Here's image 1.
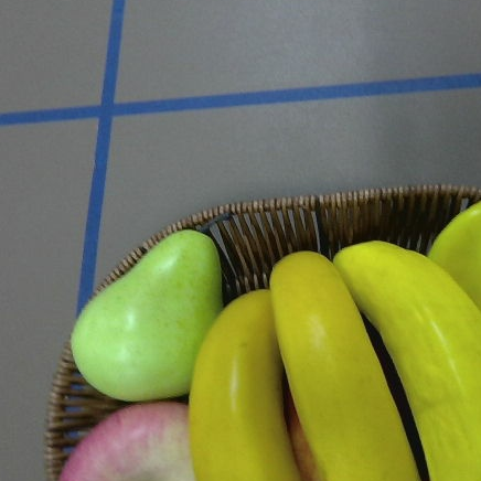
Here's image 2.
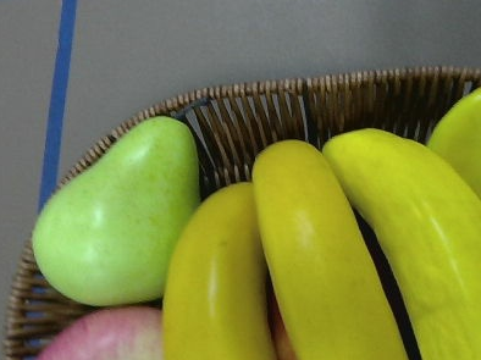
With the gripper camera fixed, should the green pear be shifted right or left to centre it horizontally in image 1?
right

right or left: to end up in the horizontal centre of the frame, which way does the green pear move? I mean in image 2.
right

